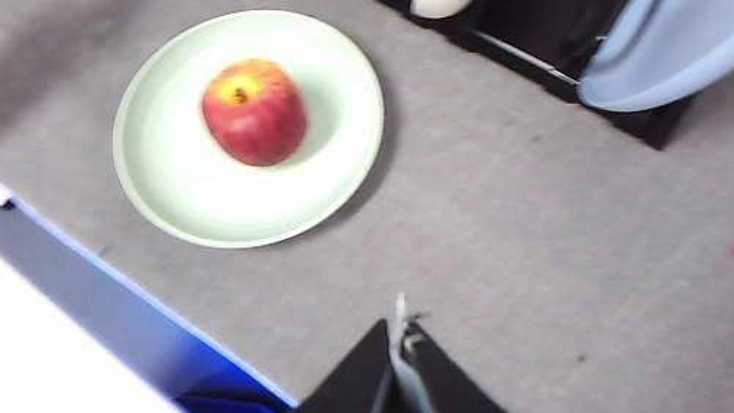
Give the 3D coordinates of the apple relative to the camera origin, in cm, with the axis convention x forward, y left, z up.
=> (44.9, 10.0, 7.1)
